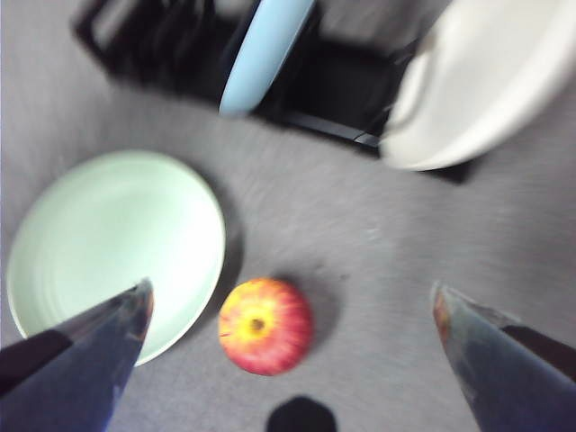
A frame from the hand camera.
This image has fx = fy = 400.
To end up at the round red-and-yellow apple, should the green plate at pixel <130, 216> be nudged left or right?
Answer: right
On the screen, to get to the round red-and-yellow apple, which vertical direction does the green plate at pixel <130, 216> need to take?
Answer: down
Estimate the width of the round red-and-yellow apple: is it above 5 cm?
Answer: yes
